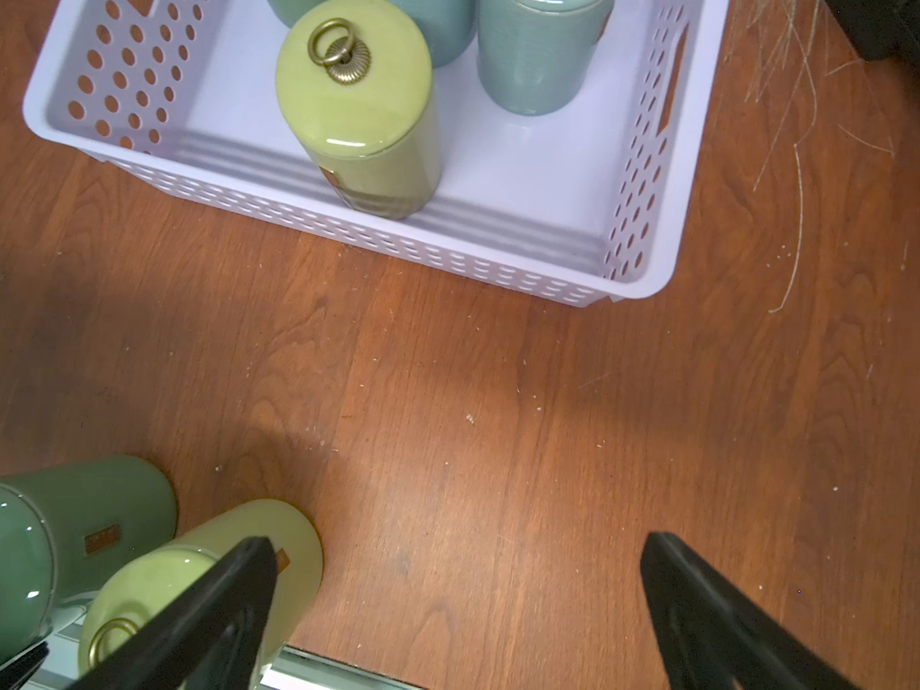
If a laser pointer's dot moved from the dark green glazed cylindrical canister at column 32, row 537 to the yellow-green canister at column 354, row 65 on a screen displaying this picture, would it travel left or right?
right
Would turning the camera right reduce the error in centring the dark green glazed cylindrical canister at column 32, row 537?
no
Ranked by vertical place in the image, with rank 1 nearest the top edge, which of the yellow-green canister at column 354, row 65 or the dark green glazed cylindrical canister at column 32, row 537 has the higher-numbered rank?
the dark green glazed cylindrical canister
